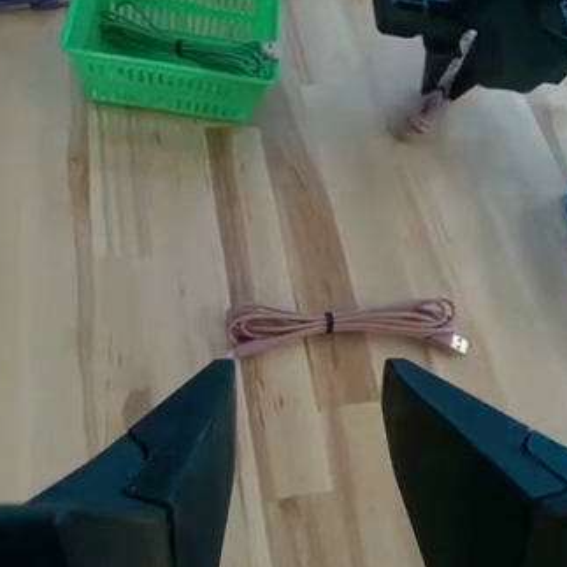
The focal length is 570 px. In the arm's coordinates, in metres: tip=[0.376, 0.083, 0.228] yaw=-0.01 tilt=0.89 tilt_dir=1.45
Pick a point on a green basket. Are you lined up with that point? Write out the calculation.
Green basket: pixel (204, 4)
Going straight down, the gripper lands at: (227, 532)
Offset right in the image ≈ -0.035 m
Offset up in the image ≈ 0.392 m
Image right, in the arm's axes = (cos(yaw), sin(yaw)) = (cos(-0.01), sin(-0.01)) = (1.000, -0.010)
Image up, in the arm's axes = (-sin(yaw), cos(yaw)) = (0.010, 1.000)
Move = offset right · image right + offset up · image up = -0.035 · (1.000, -0.010) + 0.392 · (0.010, 1.000) = (-0.031, 0.392) m
New position = tip + move = (0.376, 0.083) + (-0.031, 0.392) = (0.345, 0.475) m
Distance to move = √((-0.031)² + 0.392²) = 0.393 m
Lined up (within 0.02 m)? 0.393 ≥ 0.02, so no
